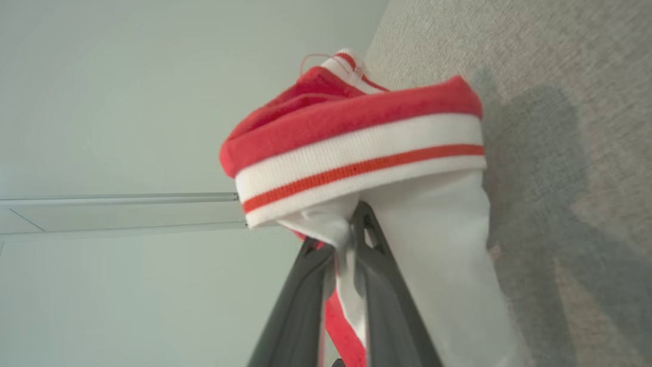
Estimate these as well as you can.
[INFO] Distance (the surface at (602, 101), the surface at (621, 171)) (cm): 3
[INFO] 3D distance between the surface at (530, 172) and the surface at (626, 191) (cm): 4
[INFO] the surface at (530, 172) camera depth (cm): 13
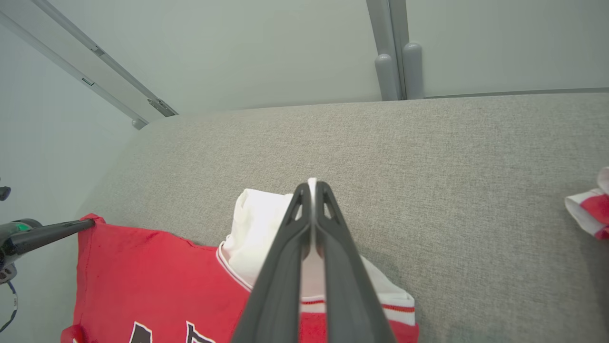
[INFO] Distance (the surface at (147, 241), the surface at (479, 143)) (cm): 39
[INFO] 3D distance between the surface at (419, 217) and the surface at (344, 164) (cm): 9
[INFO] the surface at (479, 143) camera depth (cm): 20
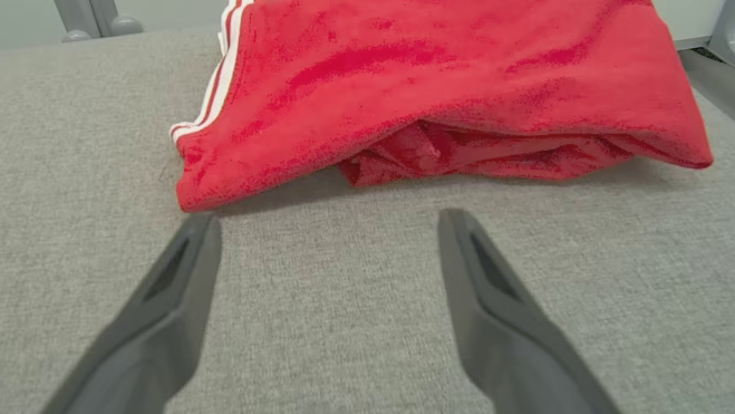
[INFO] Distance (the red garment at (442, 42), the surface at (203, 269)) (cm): 17
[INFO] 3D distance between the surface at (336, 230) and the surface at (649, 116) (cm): 12
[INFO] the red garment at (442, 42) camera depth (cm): 23
